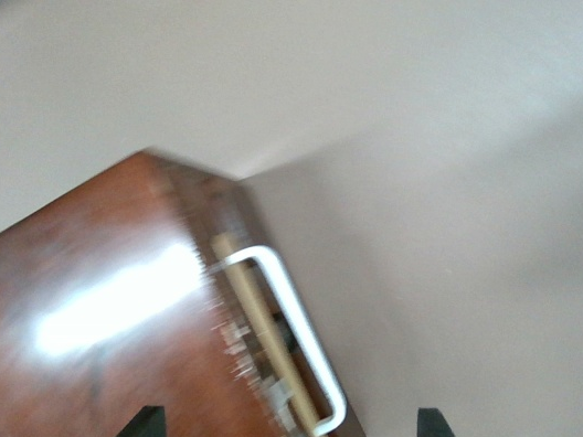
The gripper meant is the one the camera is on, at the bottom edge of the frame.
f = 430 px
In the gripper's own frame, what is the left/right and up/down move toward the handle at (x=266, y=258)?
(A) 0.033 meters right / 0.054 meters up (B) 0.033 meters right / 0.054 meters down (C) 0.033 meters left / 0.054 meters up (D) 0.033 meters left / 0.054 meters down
C
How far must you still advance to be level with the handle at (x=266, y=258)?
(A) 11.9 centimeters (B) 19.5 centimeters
B
